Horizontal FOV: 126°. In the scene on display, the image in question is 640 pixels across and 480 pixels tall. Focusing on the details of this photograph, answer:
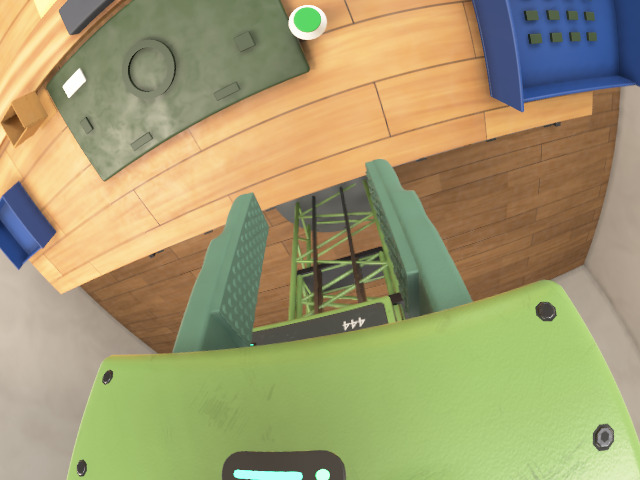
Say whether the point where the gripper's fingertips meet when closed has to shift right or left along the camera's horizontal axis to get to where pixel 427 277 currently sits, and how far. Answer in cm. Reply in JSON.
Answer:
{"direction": "right", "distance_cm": 3.0}

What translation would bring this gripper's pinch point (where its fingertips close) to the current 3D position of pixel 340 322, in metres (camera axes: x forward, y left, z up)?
(0.301, -0.035, -0.156)

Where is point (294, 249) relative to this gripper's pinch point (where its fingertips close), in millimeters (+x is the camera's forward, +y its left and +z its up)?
(837, 83, -59)

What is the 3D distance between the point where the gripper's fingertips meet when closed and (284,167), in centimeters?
47.8

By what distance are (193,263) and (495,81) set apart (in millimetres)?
1842

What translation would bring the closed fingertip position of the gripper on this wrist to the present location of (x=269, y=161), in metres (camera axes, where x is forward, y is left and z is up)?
(0.445, 0.103, 0.138)

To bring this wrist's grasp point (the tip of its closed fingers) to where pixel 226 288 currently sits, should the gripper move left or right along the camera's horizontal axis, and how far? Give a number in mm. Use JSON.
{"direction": "left", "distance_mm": 26}

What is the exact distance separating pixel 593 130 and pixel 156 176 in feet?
7.472

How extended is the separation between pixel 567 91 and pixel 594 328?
7.666 feet

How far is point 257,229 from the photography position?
12.6 centimetres

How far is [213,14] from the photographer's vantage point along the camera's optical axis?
372 millimetres

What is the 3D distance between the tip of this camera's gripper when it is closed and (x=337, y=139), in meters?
0.456

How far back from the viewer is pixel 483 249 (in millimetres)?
1786

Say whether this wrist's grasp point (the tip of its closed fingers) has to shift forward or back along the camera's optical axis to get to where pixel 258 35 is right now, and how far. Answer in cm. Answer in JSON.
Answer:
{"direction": "forward", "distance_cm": 26.3}

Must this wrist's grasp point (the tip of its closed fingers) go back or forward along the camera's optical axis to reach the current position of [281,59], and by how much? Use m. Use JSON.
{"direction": "forward", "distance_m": 0.294}

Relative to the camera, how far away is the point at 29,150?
19.34 inches

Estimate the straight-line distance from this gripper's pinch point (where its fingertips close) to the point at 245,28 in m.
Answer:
0.438

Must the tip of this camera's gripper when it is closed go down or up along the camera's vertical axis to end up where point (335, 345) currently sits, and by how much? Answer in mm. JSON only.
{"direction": "down", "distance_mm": 45}

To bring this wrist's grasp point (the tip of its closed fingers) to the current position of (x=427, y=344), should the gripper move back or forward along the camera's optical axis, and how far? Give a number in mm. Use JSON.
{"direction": "back", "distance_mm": 101}

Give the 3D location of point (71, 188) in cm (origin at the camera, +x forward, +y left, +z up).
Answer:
(58.5, 68.1, 14.1)
